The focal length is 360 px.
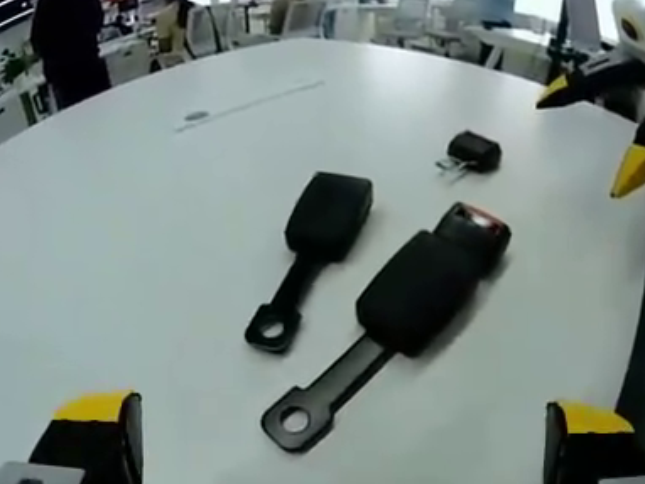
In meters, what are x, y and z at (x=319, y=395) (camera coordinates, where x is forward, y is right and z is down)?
(0.177, -0.002, 0.081)

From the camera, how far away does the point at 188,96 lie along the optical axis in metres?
0.585

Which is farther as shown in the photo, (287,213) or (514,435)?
(287,213)

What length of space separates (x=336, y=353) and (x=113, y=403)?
139 mm

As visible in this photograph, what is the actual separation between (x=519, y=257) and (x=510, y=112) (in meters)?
0.362

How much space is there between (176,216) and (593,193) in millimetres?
442

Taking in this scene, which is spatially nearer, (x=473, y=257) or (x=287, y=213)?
(x=473, y=257)

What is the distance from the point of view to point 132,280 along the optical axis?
251mm

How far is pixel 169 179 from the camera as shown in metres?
0.361

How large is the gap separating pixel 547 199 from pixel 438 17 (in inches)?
142.29

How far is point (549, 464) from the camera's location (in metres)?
0.072

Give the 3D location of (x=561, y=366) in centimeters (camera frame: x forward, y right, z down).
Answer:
(17.9, 14.9, 8.1)

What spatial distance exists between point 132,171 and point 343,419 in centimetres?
36.5

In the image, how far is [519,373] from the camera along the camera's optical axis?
0.181 metres

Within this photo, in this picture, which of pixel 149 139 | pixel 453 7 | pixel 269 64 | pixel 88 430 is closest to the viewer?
pixel 88 430

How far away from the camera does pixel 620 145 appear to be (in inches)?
16.48

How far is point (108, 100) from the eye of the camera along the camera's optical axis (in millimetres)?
654

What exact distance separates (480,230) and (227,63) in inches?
30.66

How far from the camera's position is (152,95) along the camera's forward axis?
62.3cm

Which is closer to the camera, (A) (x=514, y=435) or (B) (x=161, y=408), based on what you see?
(A) (x=514, y=435)

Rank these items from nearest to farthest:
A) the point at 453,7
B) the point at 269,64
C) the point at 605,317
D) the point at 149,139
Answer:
the point at 605,317
the point at 149,139
the point at 269,64
the point at 453,7

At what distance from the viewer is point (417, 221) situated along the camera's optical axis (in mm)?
291

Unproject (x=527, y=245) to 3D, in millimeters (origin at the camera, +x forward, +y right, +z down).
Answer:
(262, 170, 4)
